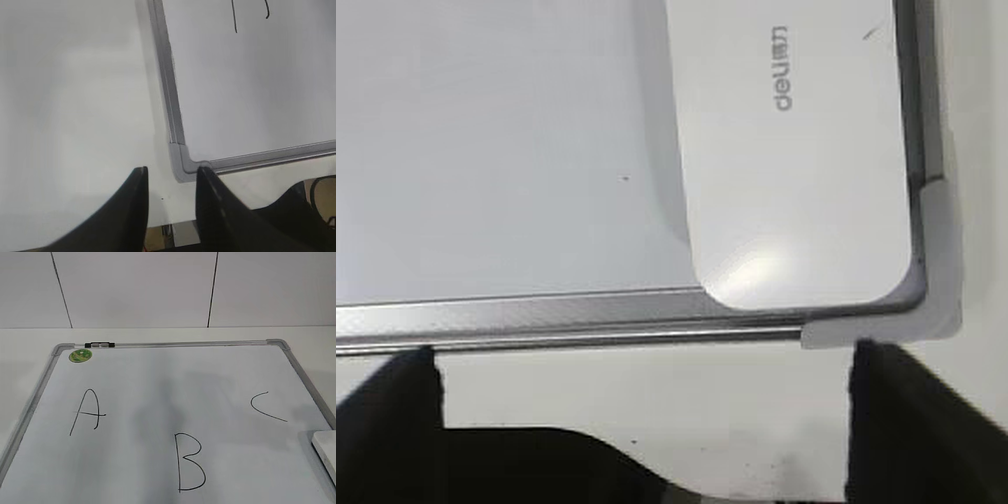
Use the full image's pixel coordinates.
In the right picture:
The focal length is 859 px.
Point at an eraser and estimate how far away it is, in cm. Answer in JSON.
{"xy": [789, 69], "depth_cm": 24.3}
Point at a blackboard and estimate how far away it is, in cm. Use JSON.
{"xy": [437, 329], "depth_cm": 30.4}
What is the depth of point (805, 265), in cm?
25.0
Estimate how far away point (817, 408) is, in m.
0.29
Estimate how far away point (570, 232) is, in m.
0.29
